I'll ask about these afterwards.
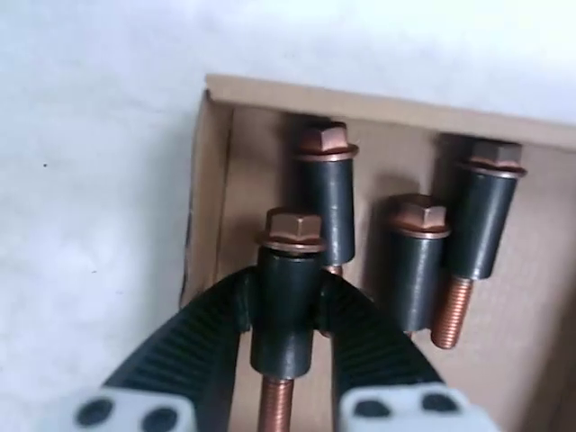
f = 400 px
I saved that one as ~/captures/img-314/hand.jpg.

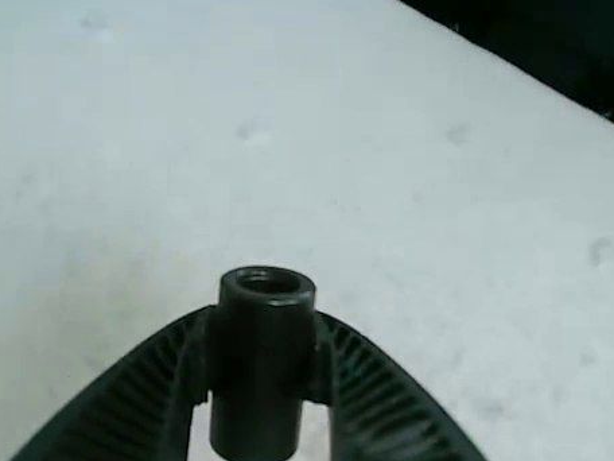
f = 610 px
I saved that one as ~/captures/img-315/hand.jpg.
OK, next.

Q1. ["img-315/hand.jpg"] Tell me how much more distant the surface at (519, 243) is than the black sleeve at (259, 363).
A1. 22.9 centimetres.

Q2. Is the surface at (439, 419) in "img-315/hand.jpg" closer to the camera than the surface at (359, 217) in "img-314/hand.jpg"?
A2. Yep.

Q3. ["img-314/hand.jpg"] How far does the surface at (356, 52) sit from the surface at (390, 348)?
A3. 9.5 centimetres.

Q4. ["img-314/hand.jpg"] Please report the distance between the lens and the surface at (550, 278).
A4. 16.4 centimetres.

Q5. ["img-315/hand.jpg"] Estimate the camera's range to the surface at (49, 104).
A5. 34.6 centimetres.

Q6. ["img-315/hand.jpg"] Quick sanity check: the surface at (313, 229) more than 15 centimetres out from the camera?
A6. Yep.

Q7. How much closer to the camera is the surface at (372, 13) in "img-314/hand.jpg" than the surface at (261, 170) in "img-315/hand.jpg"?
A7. 21.4 centimetres.

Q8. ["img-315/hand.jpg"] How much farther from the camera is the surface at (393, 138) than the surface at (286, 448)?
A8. 25.0 centimetres.

